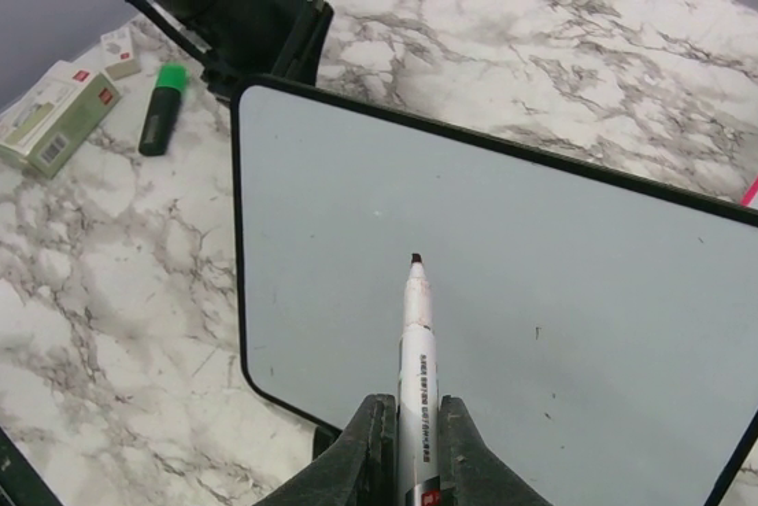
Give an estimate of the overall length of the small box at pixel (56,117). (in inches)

Best guess, 4.6 in.

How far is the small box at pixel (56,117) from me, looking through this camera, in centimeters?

That's 53.9 cm.

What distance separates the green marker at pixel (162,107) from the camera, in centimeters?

55.9 cm or so.

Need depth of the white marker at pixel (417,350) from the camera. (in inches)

6.0 in or so.

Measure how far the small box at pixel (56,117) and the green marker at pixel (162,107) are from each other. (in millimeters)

It comes to 92 mm.

